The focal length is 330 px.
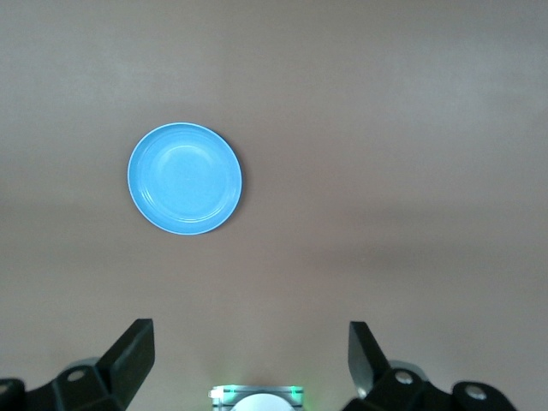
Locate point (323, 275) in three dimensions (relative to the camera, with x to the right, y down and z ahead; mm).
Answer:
(92, 134, 651)

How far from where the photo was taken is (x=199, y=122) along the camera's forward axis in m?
0.58

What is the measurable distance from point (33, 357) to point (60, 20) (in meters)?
0.65

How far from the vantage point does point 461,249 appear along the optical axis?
645mm

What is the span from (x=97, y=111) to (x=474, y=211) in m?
0.71

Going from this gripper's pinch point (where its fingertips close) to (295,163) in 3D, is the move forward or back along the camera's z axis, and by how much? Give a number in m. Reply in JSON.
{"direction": "forward", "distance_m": 0.437}

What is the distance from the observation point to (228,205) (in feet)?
1.97

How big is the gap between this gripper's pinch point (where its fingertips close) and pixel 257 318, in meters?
0.53

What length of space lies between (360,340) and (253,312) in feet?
1.86

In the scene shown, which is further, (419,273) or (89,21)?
(419,273)

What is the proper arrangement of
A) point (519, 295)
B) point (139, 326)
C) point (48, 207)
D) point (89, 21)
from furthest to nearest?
point (519, 295) > point (48, 207) > point (89, 21) > point (139, 326)

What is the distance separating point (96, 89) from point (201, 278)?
38.8cm

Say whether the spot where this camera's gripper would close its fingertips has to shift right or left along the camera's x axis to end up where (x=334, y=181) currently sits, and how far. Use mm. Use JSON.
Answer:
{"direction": "right", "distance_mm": 118}

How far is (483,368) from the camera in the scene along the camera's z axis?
0.71 metres

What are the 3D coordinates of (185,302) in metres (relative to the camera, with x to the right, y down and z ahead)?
(-0.181, 0.191, 0.658)

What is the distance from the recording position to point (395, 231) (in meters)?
0.63

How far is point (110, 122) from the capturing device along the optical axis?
57.7cm

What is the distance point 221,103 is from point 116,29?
0.21 m

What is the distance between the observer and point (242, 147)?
1.941 feet

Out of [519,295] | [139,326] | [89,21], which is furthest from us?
[519,295]

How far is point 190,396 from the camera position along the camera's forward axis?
710mm

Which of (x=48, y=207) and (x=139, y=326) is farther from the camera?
(x=48, y=207)

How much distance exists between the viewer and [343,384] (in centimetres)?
71.0

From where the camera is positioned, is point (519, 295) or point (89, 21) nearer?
point (89, 21)

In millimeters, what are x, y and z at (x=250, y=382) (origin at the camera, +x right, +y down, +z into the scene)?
(-55, 376, 705)

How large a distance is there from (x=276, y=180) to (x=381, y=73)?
0.26m

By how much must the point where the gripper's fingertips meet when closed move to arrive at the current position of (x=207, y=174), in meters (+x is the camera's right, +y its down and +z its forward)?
(-0.112, -0.118, 0.432)
